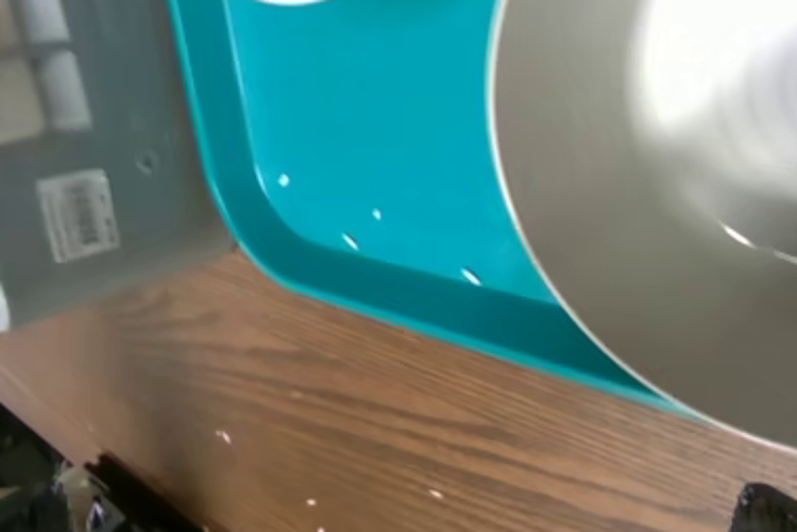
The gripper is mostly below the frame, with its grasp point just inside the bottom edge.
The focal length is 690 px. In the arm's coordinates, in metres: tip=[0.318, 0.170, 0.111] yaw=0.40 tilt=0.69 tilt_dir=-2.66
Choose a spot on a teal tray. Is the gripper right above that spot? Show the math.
Teal tray: at (335, 83)
Going straight down, the gripper lands at: (615, 314)
Gap right in the picture ≈ -0.124 m
Gap up in the picture ≈ 0.022 m
Picture right, in the arm's axes = (cos(yaw), sin(yaw)) = (cos(0.40), sin(0.40)) = (0.921, 0.389)
Picture up, in the arm's axes = (-sin(yaw), cos(yaw)) = (-0.389, 0.921)
Move = gap right × picture right + gap up × picture up = -0.124 × (0.921, 0.389) + 0.022 × (-0.389, 0.921) = (-0.123, -0.028) m
Target = tip + move = (0.318, 0.170) + (-0.123, -0.028) = (0.195, 0.142) m
Length of the move = √((-0.123)² + (-0.028)²) = 0.126 m
Lined up (within 0.02 m)? 0.126 ≥ 0.02, so no
